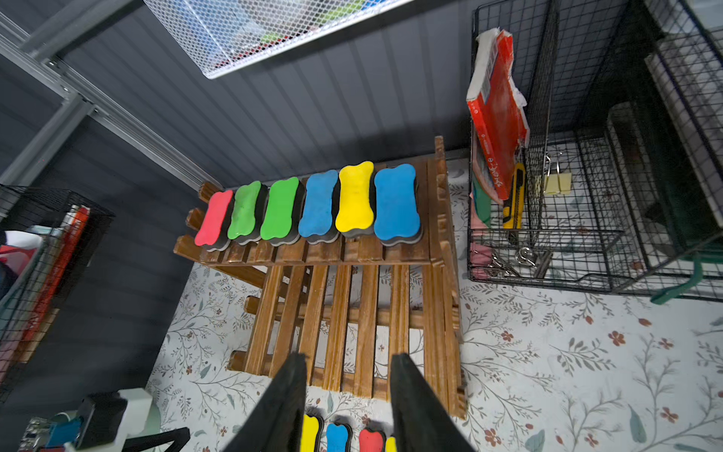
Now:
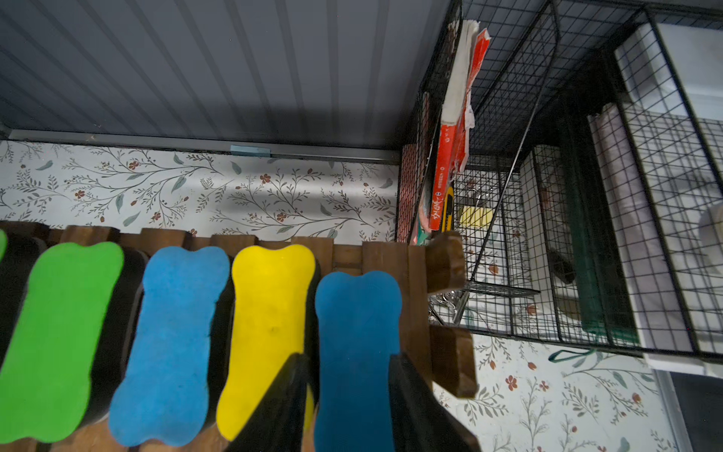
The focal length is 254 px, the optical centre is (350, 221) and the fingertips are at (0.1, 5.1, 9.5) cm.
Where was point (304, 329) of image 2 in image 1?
[369, 190]
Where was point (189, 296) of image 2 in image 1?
[323, 188]
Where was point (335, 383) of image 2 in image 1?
[383, 206]
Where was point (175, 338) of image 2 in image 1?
[319, 201]
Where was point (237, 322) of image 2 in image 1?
[341, 192]
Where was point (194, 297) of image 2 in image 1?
[325, 188]
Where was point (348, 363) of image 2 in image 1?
[389, 199]
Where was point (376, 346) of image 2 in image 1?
[402, 193]
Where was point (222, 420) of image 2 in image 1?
[338, 225]
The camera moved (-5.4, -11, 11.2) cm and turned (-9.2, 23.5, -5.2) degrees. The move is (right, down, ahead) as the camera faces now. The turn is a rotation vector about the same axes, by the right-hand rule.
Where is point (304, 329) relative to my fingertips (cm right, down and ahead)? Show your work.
In image 1: (369, 190)
Lens distortion: small
Corrected for the turn = (369, 190) rotated by (9.2, -23.5, 5.2) degrees = (265, 141)
Shift in y = 141 − 329 = -188 px
Pixels from centre = 141 − 221 = -80 px
Depth = (focal length × move down − pixels from centre × move ahead) ÷ shift = (254 × (-11) − (-80) × 11.2) ÷ (-188) = (-2794 − (-896)) ÷ (-188) = -1898 ÷ (-188) = 10.1 cm
Right of the camera ≈ -1.8 cm
Down from the camera ≈ 4.0 cm
Offset = (right, down, depth) − fingertips = (-1.8, 4.0, 10.1) − (0.1, 5.1, 9.5) = (-1.9, -1.1, 0.6) cm
Would closing now pinch that exact spot? maybe
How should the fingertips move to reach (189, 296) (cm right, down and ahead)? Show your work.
In image 1: (323, 188)
Lens distortion: small
Corrected for the turn = (323, 188) rotated by (9.2, -23.5, 5.2) degrees = (208, 129)
Shift in y = 129 − 296 = -167 px
Pixels from centre = 129 − 221 = -92 px
Depth = (focal length × move down − pixels from centre × move ahead) ÷ shift = (254 × (-11) − (-92) × 11.2) ÷ (-167) = (-2794 − (-1030.4)) ÷ (-167) = -1763.6 ÷ (-167) = 10.6 cm
Right of the camera ≈ -6.7 cm
Down from the camera ≈ 2.9 cm
Offset = (right, down, depth) − fingertips = (-6.7, 2.9, 10.6) − (0.1, 5.1, 9.5) = (-6.8, -2.2, 1.1) cm
Would closing now pinch that exact spot? no
